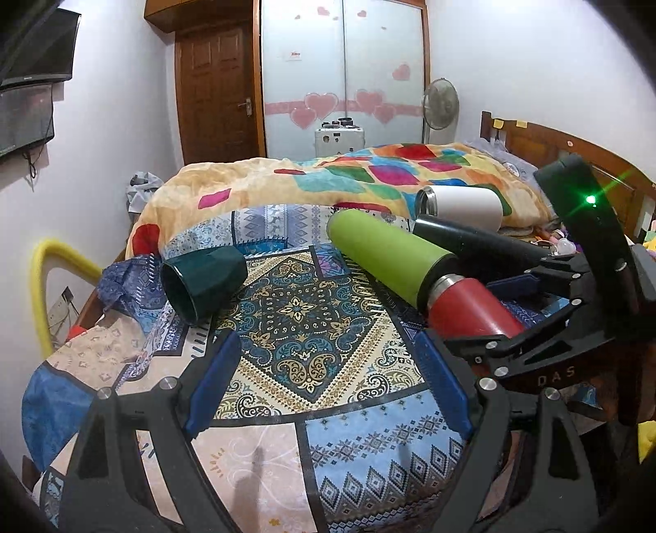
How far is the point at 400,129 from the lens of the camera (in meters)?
2.011

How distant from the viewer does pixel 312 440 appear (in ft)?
0.452

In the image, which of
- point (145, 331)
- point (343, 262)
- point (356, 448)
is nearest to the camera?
point (356, 448)

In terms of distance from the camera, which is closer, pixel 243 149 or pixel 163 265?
pixel 163 265

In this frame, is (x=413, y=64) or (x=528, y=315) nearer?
(x=528, y=315)

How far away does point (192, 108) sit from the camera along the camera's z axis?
198.9 cm

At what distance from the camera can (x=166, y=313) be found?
251 millimetres

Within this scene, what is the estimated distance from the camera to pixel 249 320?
0.243 meters

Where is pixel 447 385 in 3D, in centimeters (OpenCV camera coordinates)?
(4.2, 4.3, 7.6)

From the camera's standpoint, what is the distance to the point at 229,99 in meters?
2.045

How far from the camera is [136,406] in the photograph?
5.2cm

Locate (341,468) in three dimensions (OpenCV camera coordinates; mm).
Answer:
(8, 128, 119)

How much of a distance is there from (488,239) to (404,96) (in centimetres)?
223.5

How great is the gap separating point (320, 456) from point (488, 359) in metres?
0.118

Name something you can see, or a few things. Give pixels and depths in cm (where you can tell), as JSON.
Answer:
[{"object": "wooden headboard", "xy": [554, 144]}, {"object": "dark green cup", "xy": [206, 283], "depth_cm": 21.9}, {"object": "yellow foam tube", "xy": [37, 287]}, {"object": "patterned bedspread", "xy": [299, 328], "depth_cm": 23.2}, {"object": "colourful quilt", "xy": [328, 180], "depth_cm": 63.2}, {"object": "lime green flask", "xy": [389, 254], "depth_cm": 24.3}]

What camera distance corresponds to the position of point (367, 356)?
200mm

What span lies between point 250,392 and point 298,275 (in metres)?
0.164

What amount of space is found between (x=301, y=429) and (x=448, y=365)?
118mm
